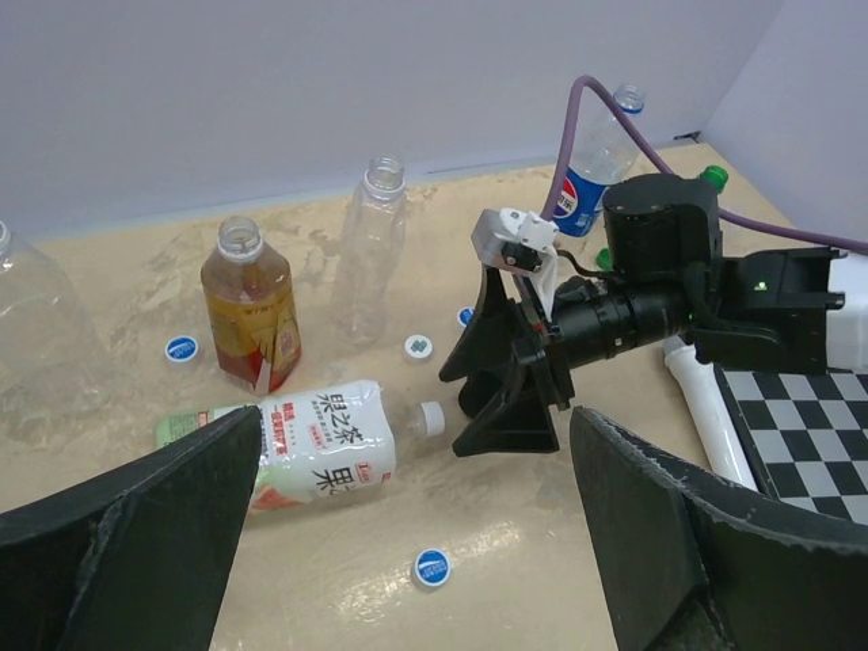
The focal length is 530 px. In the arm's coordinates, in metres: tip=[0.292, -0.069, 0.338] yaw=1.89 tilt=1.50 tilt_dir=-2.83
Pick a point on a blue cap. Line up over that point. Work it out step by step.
Blue cap: at (431, 568)
Going straight down, the gripper lands at: (360, 617)
Offset right in the picture ~ 0.052 m
Offset up in the picture ~ 0.034 m
Picture right, in the arm's axes = (cos(yaw), sin(yaw)) = (cos(1.89), sin(1.89)) = (-0.314, 0.949)
Picture up, in the arm's axes = (-sin(yaw), cos(yaw)) = (-0.949, -0.314)
Move = offset right * picture right + offset up * picture up = 0.052 * (-0.314, 0.949) + 0.034 * (-0.949, -0.314) = (-0.049, 0.039) m
Target = tip + move = (0.292, -0.069) + (-0.049, 0.039) = (0.243, -0.030) m
Distance to move = sqrt((-0.049)**2 + 0.039**2) = 0.063 m
Lined up before moving (within 0.02 m)? 0.063 >= 0.02, so no
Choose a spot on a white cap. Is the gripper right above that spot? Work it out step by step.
White cap: at (436, 419)
Going straight down, the gripper lands at: (360, 617)
Offset right in the picture ~ 0.049 m
Offset up in the picture ~ 0.146 m
Picture right, in the arm's axes = (cos(yaw), sin(yaw)) = (cos(1.89), sin(1.89)) = (-0.314, 0.949)
Picture up, in the arm's axes = (-sin(yaw), cos(yaw)) = (-0.949, -0.314)
Move = offset right * picture right + offset up * picture up = 0.049 * (-0.314, 0.949) + 0.146 * (-0.949, -0.314) = (-0.154, 0.001) m
Target = tip + move = (0.292, -0.069) + (-0.154, 0.001) = (0.138, -0.068) m
Distance to move = sqrt((-0.154)**2 + 0.001**2) = 0.154 m
Lined up (within 0.02 m)? 0.154 >= 0.02, so no
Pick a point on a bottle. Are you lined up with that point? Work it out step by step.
Bottle: at (246, 274)
Going straight down, the gripper lands at: (360, 617)
Offset right in the picture ~ -0.107 m
Offset up in the picture ~ 0.195 m
Picture right, in the arm's axes = (cos(yaw), sin(yaw)) = (cos(1.89), sin(1.89)) = (-0.314, 0.949)
Picture up, in the arm's axes = (-sin(yaw), cos(yaw)) = (-0.949, -0.314)
Move = offset right * picture right + offset up * picture up = -0.107 * (-0.314, 0.949) + 0.195 * (-0.949, -0.314) = (-0.151, -0.163) m
Target = tip + move = (0.292, -0.069) + (-0.151, -0.163) = (0.141, -0.232) m
Distance to move = sqrt((-0.151)**2 + (-0.163)**2) = 0.222 m
Lined up (within 0.02 m)? 0.222 >= 0.02, so no
